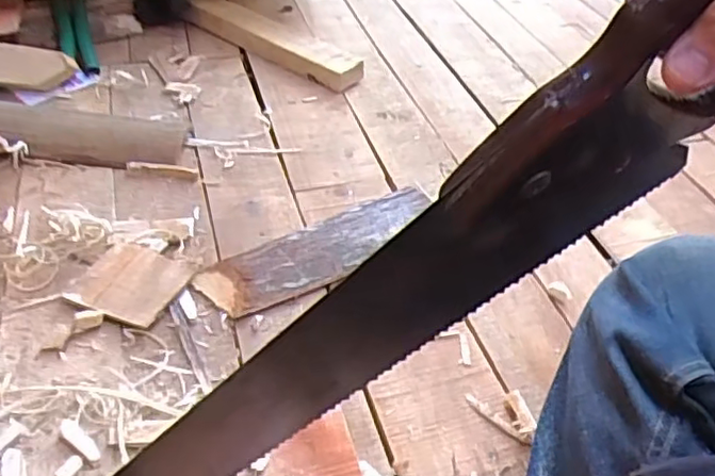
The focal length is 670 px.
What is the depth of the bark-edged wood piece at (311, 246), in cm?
65.7
